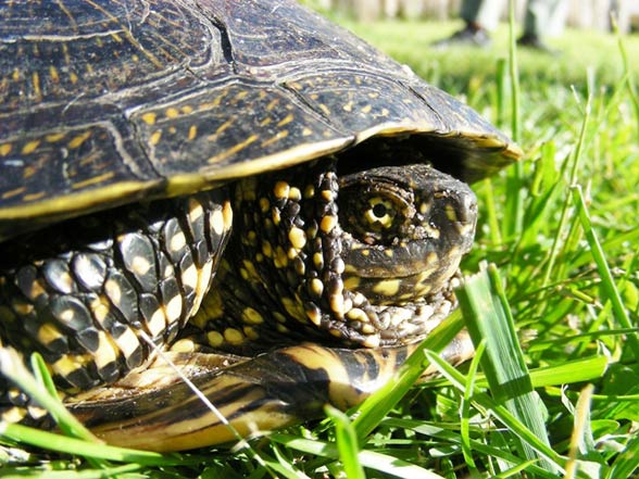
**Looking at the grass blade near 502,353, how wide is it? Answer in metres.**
0.007 m

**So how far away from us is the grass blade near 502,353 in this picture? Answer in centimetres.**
19.9 cm

